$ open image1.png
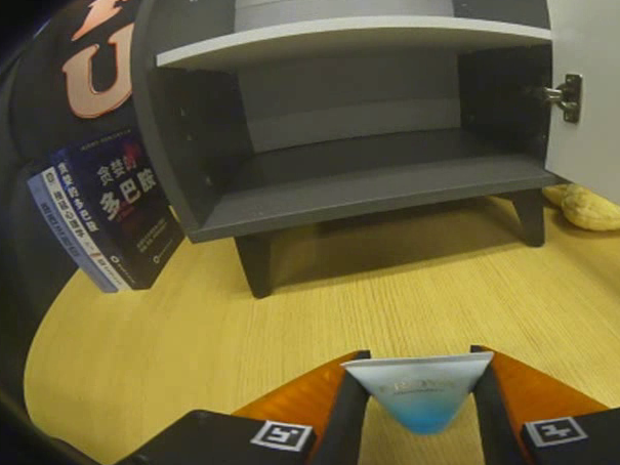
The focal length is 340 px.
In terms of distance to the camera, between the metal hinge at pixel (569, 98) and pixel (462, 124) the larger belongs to pixel (462, 124).
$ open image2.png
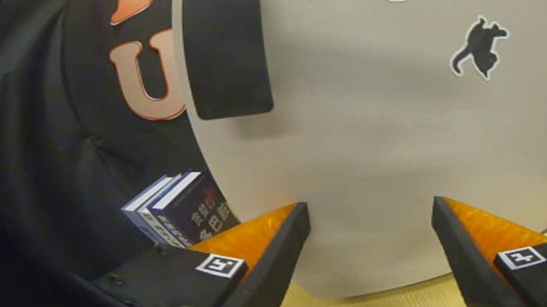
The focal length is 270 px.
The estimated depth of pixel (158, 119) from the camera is 88.8 centimetres.
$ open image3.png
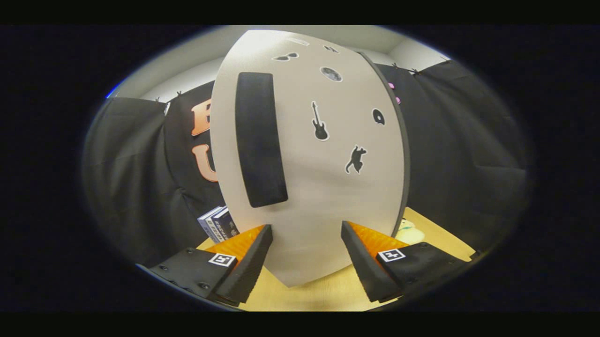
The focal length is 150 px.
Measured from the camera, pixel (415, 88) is 70.4 centimetres away.
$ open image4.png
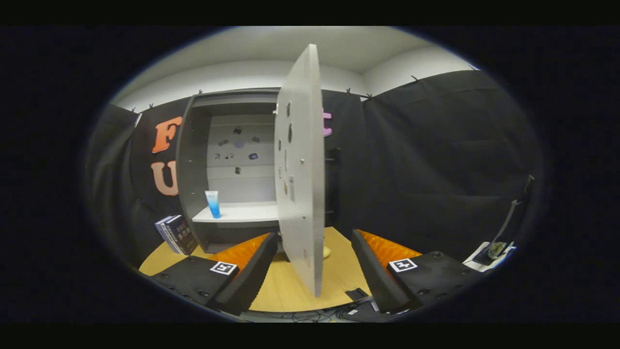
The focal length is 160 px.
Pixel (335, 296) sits 42.6 centimetres from the camera.
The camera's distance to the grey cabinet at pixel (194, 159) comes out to 54.7 centimetres.
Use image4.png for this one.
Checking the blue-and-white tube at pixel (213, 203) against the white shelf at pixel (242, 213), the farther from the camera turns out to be the white shelf.
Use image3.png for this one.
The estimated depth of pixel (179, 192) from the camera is 84.4 centimetres.
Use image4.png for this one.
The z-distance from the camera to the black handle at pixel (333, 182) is 117.7 centimetres.
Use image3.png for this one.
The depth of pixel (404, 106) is 76.6 centimetres.
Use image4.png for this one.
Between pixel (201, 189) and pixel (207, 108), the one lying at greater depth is pixel (201, 189).
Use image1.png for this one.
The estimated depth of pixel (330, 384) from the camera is 12.1 centimetres.
